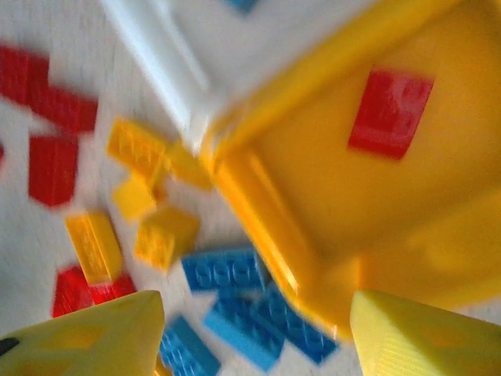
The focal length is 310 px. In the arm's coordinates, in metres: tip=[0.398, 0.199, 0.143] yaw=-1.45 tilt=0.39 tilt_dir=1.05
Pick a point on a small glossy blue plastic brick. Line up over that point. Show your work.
Small glossy blue plastic brick: pixel (227, 270)
Going straight down, the gripper lands at: (313, 201)
Error right in the picture ~ -0.059 m
Error up in the picture ~ -0.052 m
Picture right, in the arm's axes = (cos(yaw), sin(yaw)) = (cos(-1.45), sin(-1.45)) = (0.121, -0.993)
Picture up, in the arm's axes = (-sin(yaw), cos(yaw)) = (0.993, 0.121)
Move = error right * picture right + error up * picture up = -0.059 * (0.121, -0.993) + (-0.052) * (0.993, 0.121) = (-0.059, 0.052) m
Goal = tip + move = (0.398, 0.199) + (-0.059, 0.052) = (0.339, 0.251) m
Length of the move = sqrt((-0.059)**2 + 0.052**2) = 0.079 m
Already lined up (within 0.02 m)? 0.079 >= 0.02, so no
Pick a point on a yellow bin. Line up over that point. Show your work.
Yellow bin: pixel (341, 219)
Going straight down, the gripper lands at: (313, 201)
Error right in the picture ~ 0.019 m
Error up in the picture ~ -0.011 m
Picture right, in the arm's axes = (cos(yaw), sin(yaw)) = (cos(-1.45), sin(-1.45)) = (0.121, -0.993)
Picture up, in the arm's axes = (-sin(yaw), cos(yaw)) = (0.993, 0.121)
Move = error right * picture right + error up * picture up = 0.019 * (0.121, -0.993) + (-0.011) * (0.993, 0.121) = (-0.009, -0.020) m
Goal = tip + move = (0.398, 0.199) + (-0.009, -0.020) = (0.389, 0.179) m
Length of the move = sqrt((-0.009)**2 + (-0.020)**2) = 0.022 m
Already lined up (within 0.02 m)? 0.022 >= 0.02, so no
